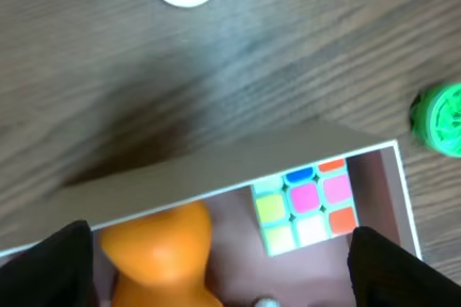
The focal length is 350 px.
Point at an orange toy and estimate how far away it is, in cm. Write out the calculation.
Pixel: (156, 246)
Endpoints: (116, 265), (208, 254)
Size in the image = √((208 − 116)² + (265 − 254)²) = 93 px
True size ≈ 5.2 cm
Distance from the camera = focal length × true size ÷ size in the image = 350 × 5.2 ÷ 93 = 19.6 cm
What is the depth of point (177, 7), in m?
0.234
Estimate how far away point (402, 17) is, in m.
0.249
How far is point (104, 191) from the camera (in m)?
0.203
